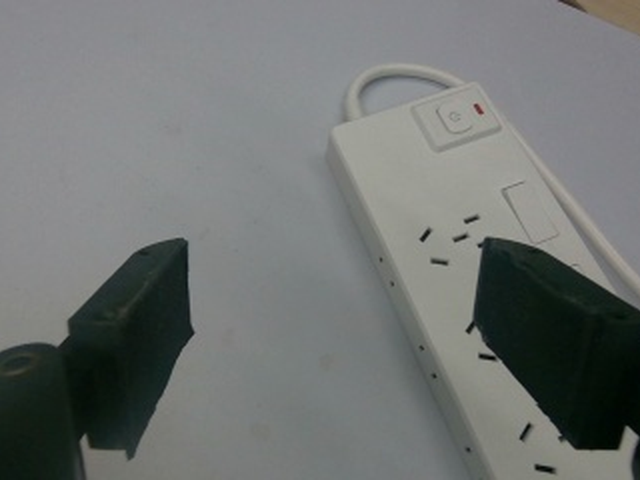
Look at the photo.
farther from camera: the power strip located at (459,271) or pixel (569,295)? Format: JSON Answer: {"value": "power strip located at (459,271)"}
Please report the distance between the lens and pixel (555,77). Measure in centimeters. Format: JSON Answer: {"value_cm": 26}
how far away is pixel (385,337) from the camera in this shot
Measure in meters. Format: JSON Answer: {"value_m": 0.21}
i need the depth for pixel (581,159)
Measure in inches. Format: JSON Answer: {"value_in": 10}
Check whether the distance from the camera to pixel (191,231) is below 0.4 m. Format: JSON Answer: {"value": true}
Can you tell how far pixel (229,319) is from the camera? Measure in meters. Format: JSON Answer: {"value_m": 0.21}
